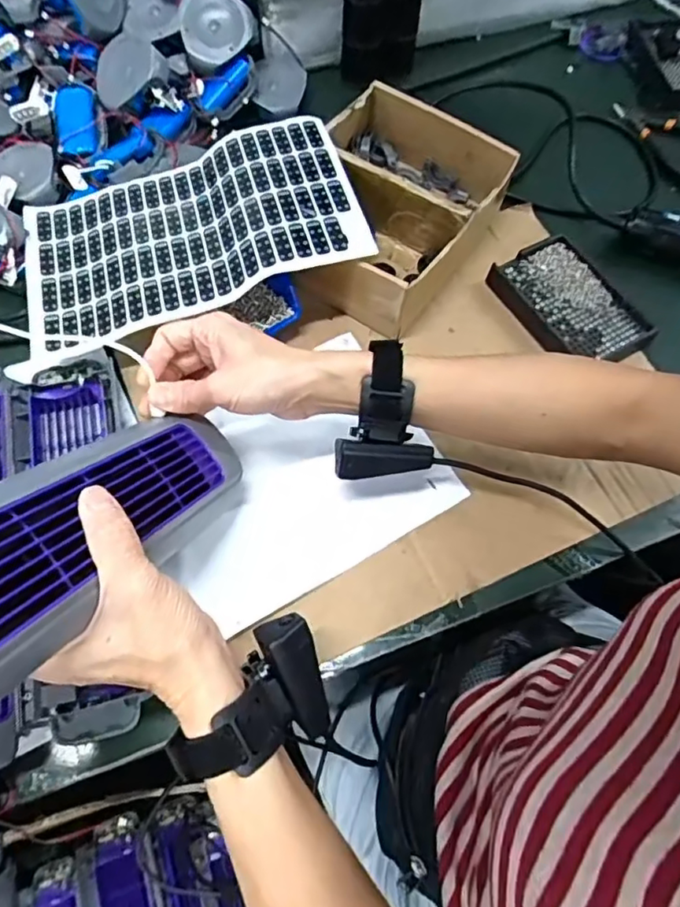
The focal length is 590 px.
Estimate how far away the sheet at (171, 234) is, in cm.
51.8
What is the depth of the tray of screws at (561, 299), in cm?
56.1
